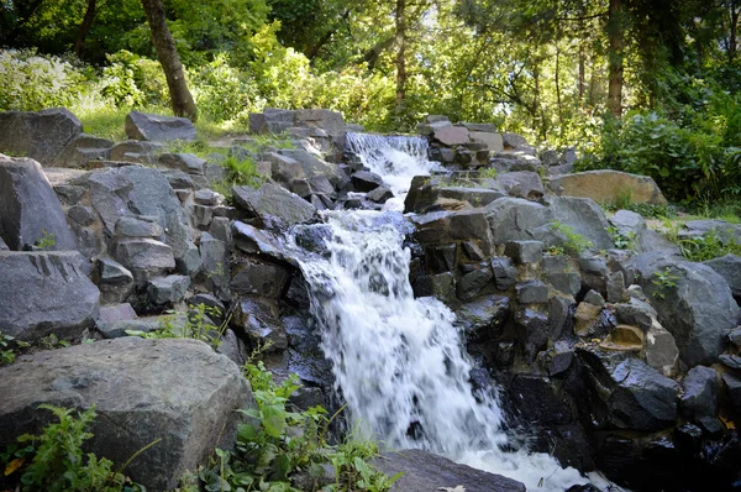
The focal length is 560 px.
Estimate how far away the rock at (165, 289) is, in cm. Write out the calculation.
Edge pixels: (146, 290), (189, 285)
Physical size ~ 37.9 cm
Size in the image = sqrt((189 - 146)**2 + (290 - 285)**2) = 43 px
Depth = focal length * physical size / size in the image = 560 * 37.9 / 43 = 493.6 cm
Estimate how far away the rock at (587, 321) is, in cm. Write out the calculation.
Edge pixels: (591, 303), (579, 336)
Physical size ~ 37.8 cm
Size in the image = sqrt((591 - 579)**2 + (336 - 303)**2) = 35 px
Depth = focal length * physical size / size in the image = 560 * 37.8 / 35 = 604.8 cm
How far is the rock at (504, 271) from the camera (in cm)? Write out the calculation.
Edge pixels: (504, 256), (504, 290)
Physical size ~ 38.2 cm
Size in the image = 290 - 256 = 34 px
Depth = focal length * physical size / size in the image = 560 * 38.2 / 34 = 629.2 cm
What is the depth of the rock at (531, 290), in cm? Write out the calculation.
Edge pixels: (515, 292), (548, 292)
Physical size ~ 35.8 cm
Size in the image = 548 - 515 = 33 px
Depth = focal length * physical size / size in the image = 560 * 35.8 / 33 = 607.5 cm
